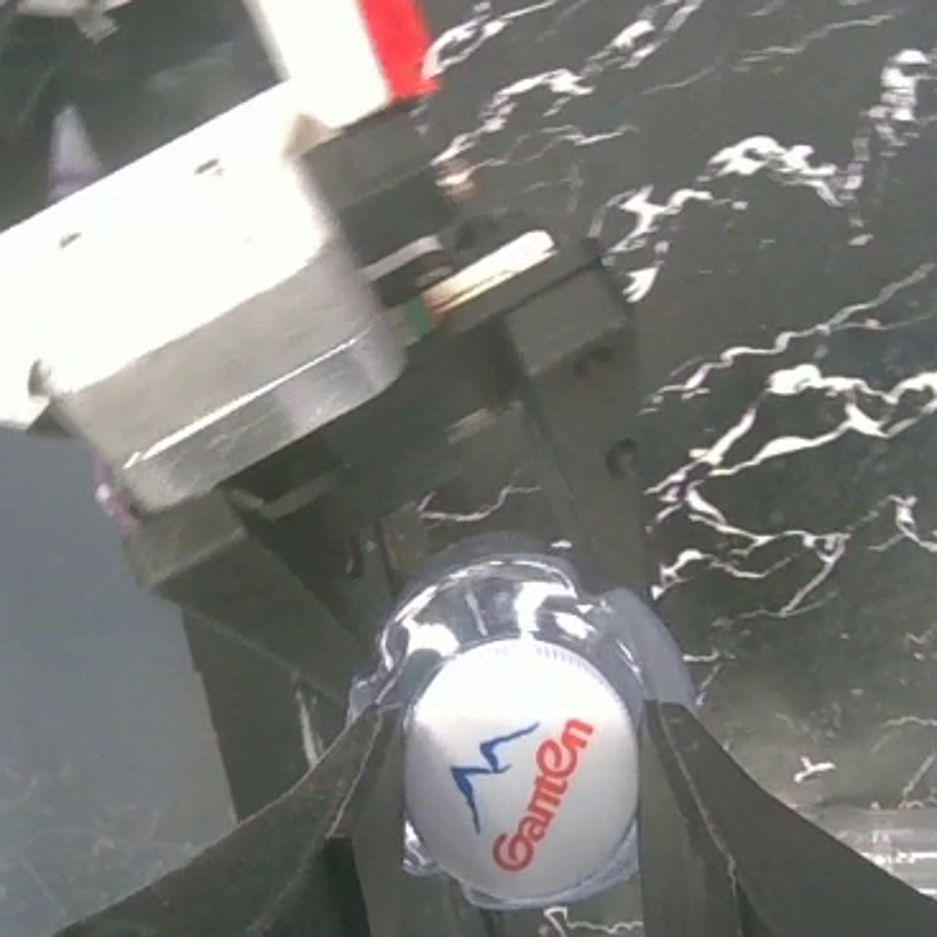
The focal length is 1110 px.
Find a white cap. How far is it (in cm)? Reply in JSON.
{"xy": [522, 734], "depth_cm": 14.2}
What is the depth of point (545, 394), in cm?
20.2
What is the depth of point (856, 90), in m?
0.469
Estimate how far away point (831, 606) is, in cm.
44.5
